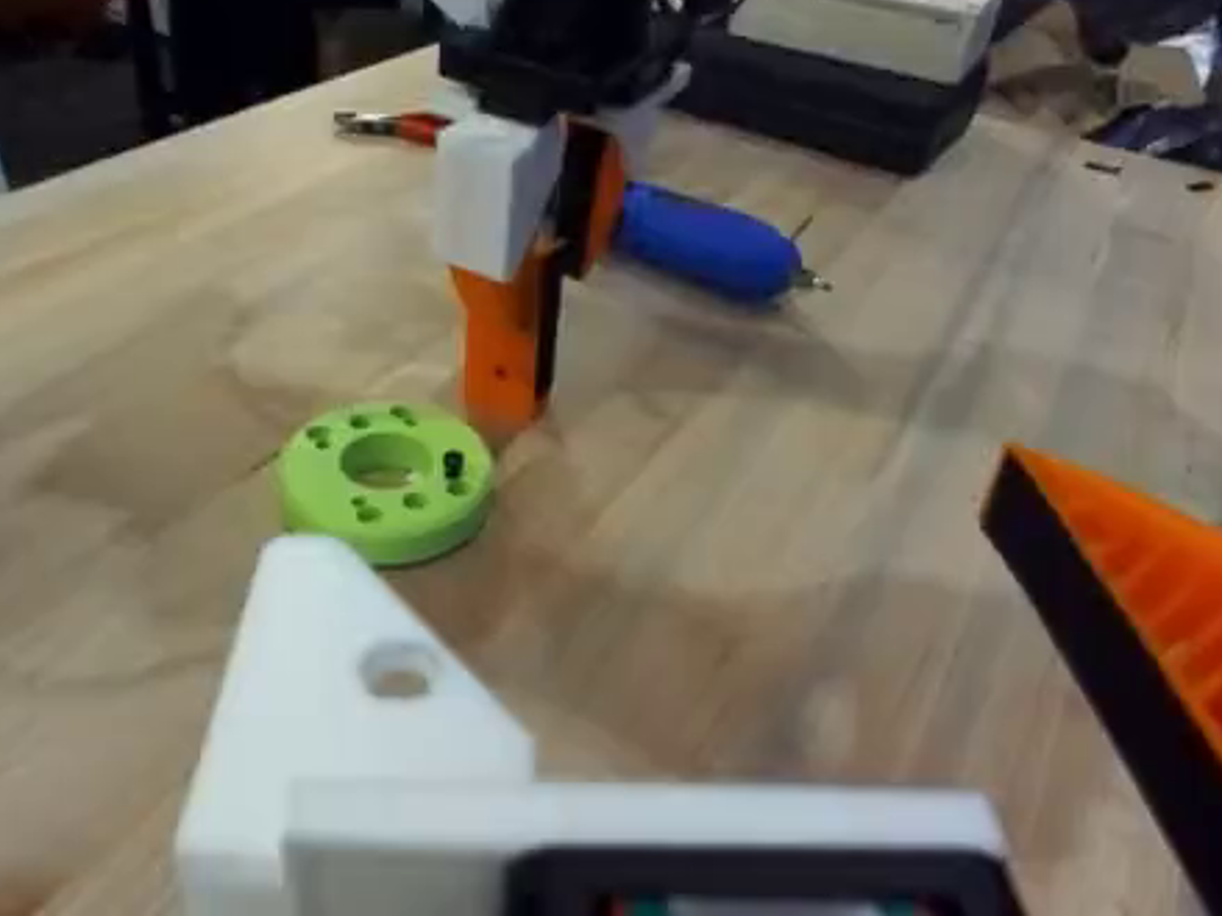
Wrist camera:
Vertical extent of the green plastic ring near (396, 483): 0.9 inches
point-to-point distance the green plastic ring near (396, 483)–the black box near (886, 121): 20.1 inches
